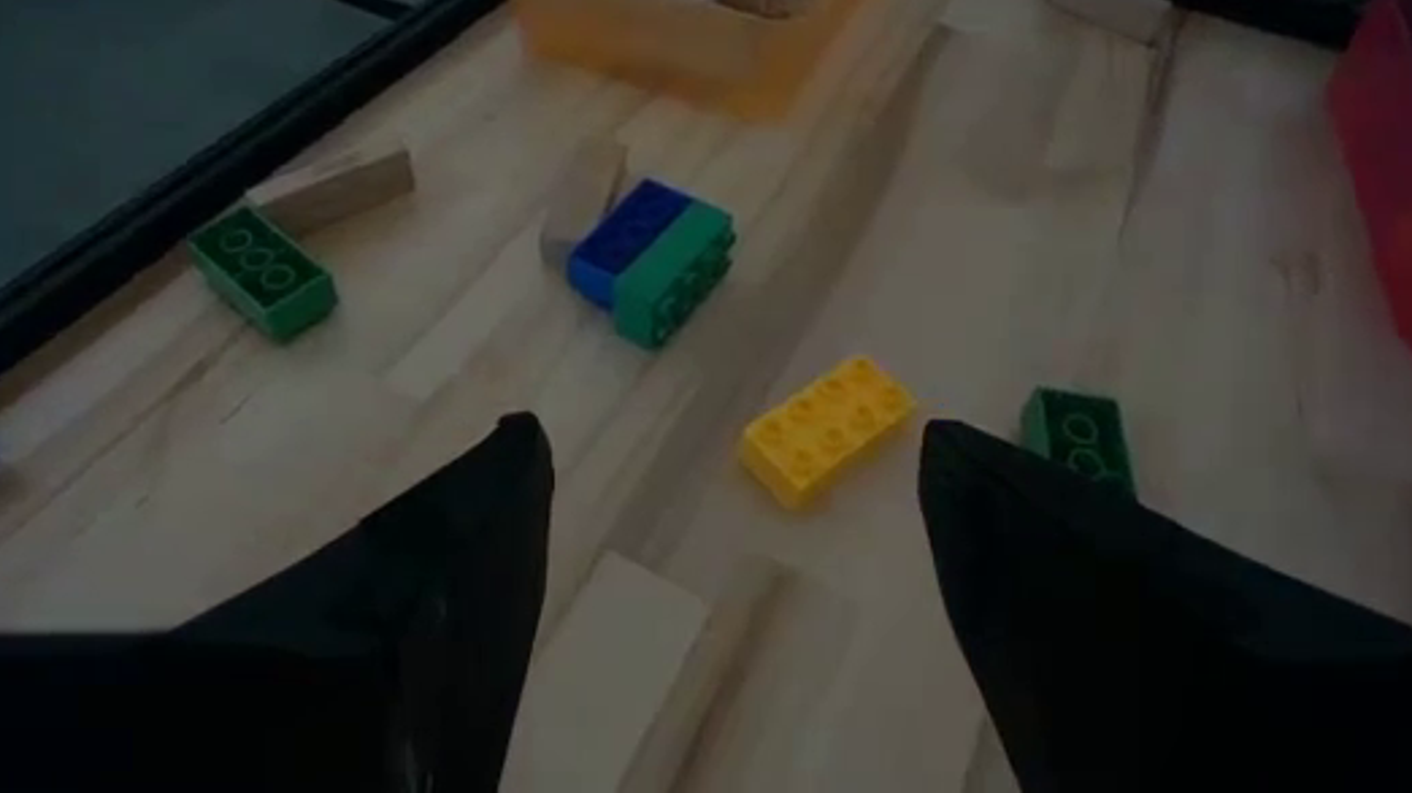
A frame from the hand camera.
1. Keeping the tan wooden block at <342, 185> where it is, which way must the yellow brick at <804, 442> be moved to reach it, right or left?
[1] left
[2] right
[1]
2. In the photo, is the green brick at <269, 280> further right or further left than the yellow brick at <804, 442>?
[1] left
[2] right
[1]
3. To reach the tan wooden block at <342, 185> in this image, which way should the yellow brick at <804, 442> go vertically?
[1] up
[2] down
[1]
